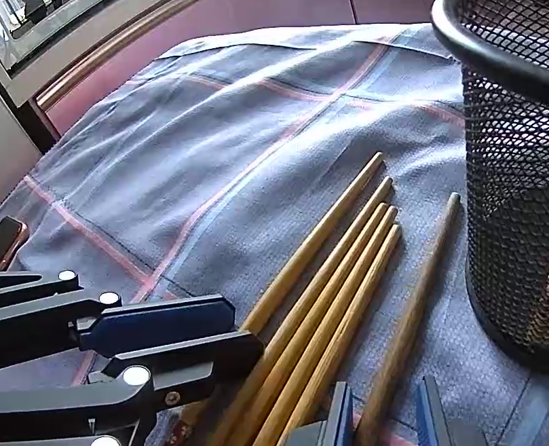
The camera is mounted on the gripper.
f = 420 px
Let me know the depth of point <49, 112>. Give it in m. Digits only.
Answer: 0.555
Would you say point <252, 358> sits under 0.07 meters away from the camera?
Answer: no
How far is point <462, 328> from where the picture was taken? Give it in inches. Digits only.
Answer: 4.9
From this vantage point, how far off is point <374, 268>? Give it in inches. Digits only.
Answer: 5.8
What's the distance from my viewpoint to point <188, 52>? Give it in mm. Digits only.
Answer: 411
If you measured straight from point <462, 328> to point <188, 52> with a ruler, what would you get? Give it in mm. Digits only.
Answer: 393
